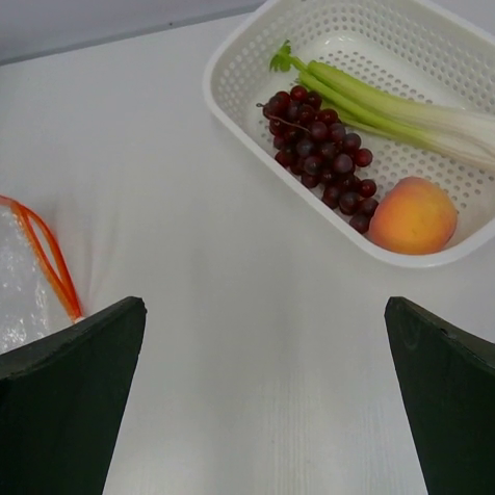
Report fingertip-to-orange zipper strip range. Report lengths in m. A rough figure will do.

0.43

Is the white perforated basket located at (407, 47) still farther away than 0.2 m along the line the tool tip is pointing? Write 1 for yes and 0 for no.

1

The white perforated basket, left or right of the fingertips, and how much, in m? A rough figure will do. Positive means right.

0.16

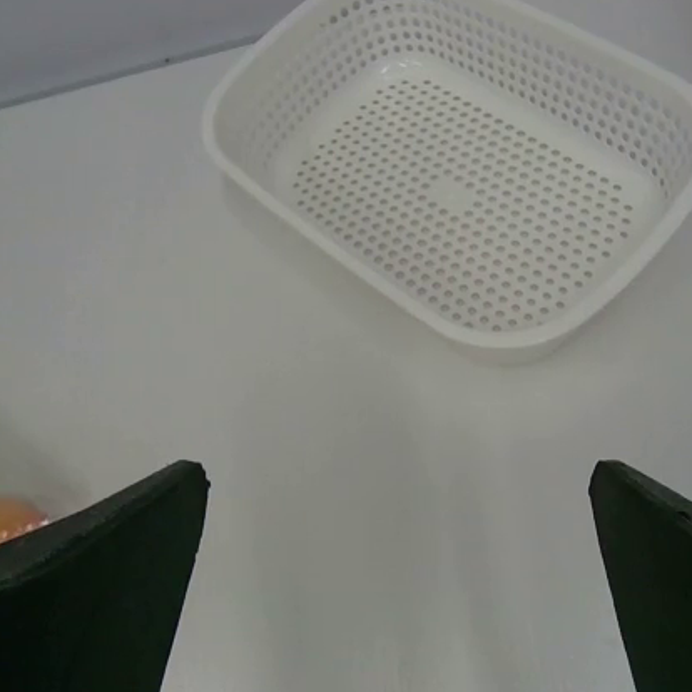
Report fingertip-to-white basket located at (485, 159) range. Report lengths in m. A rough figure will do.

0.44

